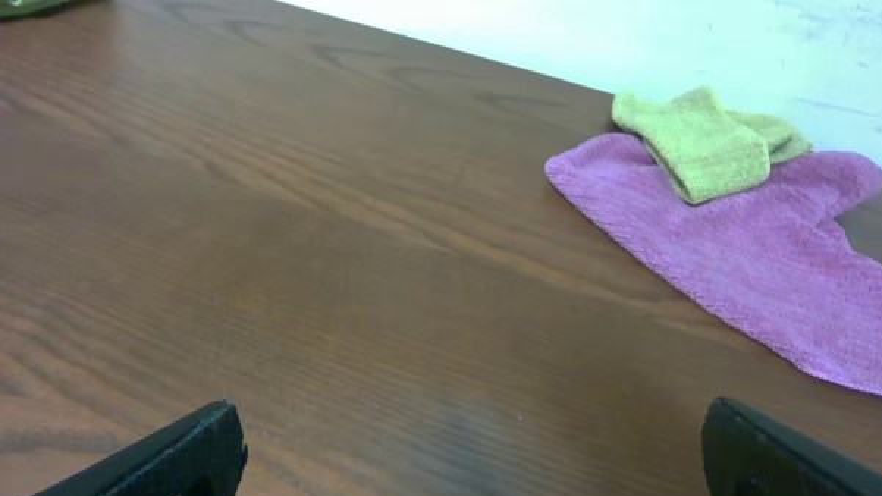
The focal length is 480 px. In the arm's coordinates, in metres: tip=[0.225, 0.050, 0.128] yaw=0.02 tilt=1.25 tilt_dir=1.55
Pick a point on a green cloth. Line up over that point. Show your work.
Green cloth: at (715, 146)
Going straight down, the gripper lands: below the image
Error right in the image ≈ 0.220 m
Error up in the image ≈ 0.316 m
Image right, in the arm's axes = (cos(yaw), sin(yaw)) = (cos(0.02), sin(0.02)) = (1.000, 0.020)
Image up, in the arm's axes = (-sin(yaw), cos(yaw)) = (-0.020, 1.000)
Move = error right × image right + error up × image up = 0.220 × (1.000, 0.020) + 0.316 × (-0.020, 1.000) = (0.214, 0.320) m
Target = tip + move = (0.225, 0.050) + (0.214, 0.320) = (0.439, 0.370) m
Distance to move = √(0.214² + 0.320²) = 0.385 m
Already lined up (within 0.02 m)? 0.385 ≥ 0.02, so no
